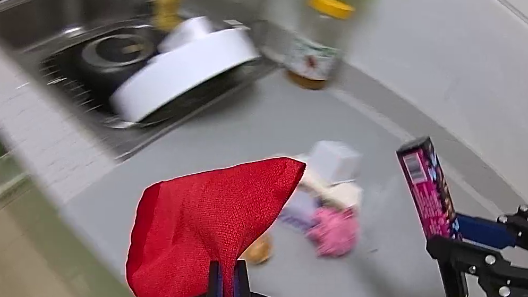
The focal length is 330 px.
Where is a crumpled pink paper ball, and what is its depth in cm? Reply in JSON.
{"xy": [333, 231], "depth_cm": 34.1}
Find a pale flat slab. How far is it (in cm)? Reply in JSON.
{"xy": [333, 193], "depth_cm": 39.0}
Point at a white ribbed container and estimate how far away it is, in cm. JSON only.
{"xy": [333, 159], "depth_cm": 38.3}
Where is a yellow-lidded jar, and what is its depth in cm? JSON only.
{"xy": [321, 45], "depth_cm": 50.8}
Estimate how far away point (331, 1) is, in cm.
46.3
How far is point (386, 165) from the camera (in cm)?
49.4
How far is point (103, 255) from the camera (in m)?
0.309
